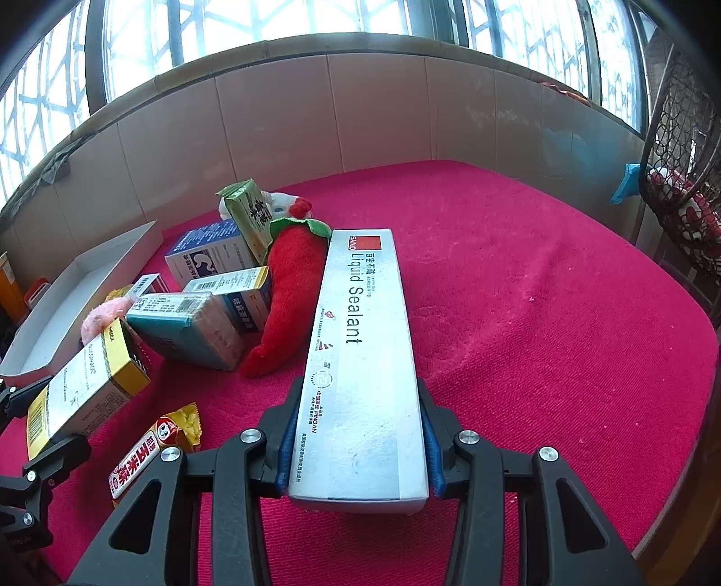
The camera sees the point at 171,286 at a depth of 25 cm.
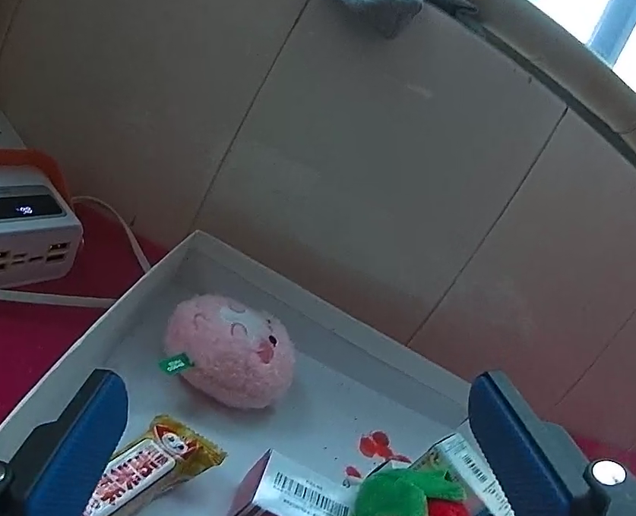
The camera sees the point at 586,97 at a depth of 32 cm.
